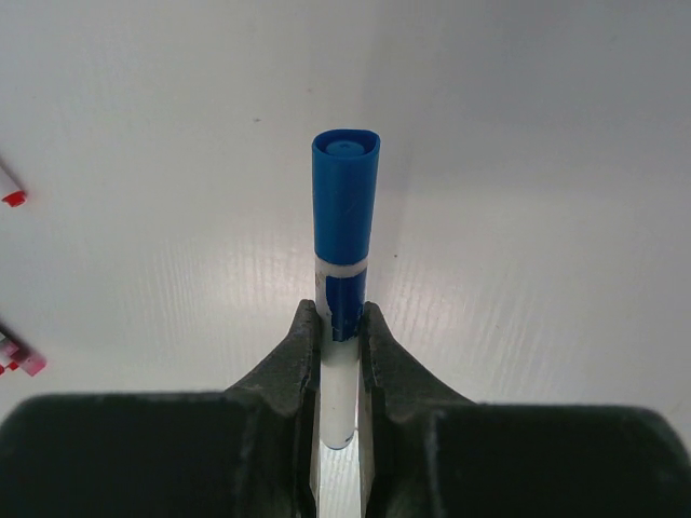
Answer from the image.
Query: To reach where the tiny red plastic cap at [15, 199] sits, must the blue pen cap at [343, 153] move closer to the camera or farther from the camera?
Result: farther
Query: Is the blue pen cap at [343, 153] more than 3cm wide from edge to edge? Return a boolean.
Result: False
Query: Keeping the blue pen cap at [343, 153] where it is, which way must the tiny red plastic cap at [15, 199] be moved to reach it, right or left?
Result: right
